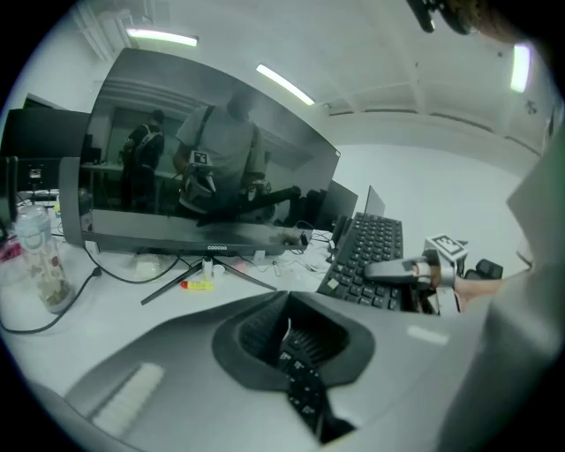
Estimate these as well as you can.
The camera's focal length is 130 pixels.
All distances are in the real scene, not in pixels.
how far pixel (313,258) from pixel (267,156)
0.548 m.
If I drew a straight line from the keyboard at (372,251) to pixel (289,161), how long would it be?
0.273 m.
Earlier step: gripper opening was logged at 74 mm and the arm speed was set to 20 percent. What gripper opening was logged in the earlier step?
74 mm
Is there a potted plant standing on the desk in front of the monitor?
No
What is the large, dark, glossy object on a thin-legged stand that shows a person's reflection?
A computer monitor
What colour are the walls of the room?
White
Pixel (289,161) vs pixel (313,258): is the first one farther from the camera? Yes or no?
No.
